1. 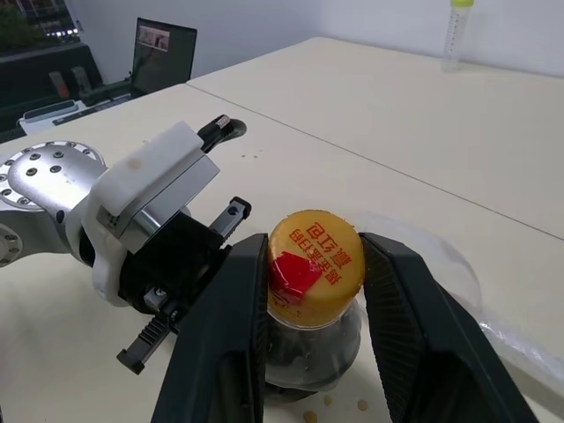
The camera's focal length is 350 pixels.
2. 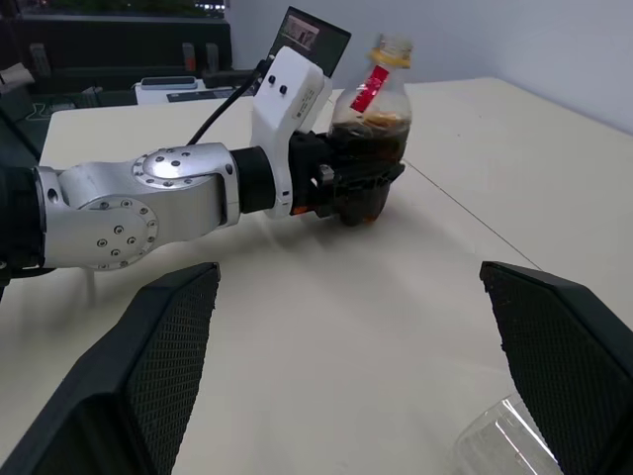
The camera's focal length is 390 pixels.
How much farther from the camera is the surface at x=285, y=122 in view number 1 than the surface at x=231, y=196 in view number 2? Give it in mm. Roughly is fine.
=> 224
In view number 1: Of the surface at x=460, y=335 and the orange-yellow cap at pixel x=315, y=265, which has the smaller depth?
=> surface at x=460, y=335
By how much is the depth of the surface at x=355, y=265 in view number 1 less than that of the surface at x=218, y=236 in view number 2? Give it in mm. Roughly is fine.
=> 233
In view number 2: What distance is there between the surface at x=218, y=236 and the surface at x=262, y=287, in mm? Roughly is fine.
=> 69
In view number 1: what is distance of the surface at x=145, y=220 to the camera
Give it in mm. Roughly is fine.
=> 125
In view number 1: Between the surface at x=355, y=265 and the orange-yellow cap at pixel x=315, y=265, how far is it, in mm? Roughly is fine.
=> 11
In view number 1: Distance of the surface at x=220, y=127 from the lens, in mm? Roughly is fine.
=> 170
